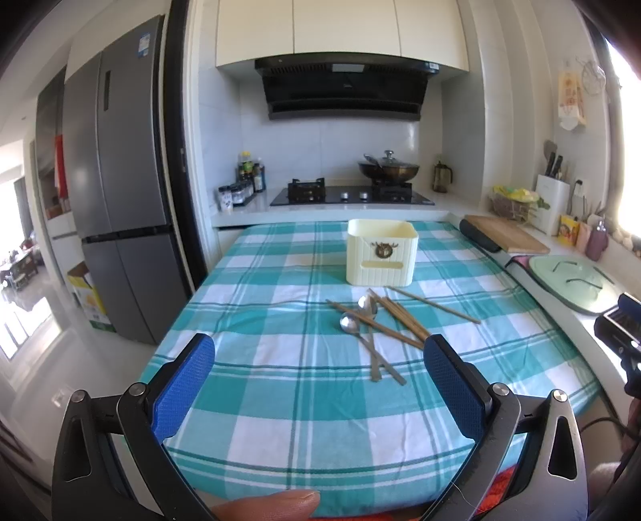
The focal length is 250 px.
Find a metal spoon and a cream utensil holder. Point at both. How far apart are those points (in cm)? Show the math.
Metal spoon: at (350, 324), depth ≈ 44.0 cm
Cream utensil holder: at (381, 248), depth ≈ 52.6 cm
Gap in the image plane ≈ 16.4 cm
Depth gap = 52.6 − 44.0 = 8.6 cm
Distance = √(gap in the image plane² + depth gap²) = √(16.4² + 8.6²) = 18.5 cm
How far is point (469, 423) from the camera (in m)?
0.060
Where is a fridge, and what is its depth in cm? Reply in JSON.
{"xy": [119, 198], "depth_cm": 87.2}
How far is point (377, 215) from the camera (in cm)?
96.9
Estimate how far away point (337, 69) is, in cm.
95.2
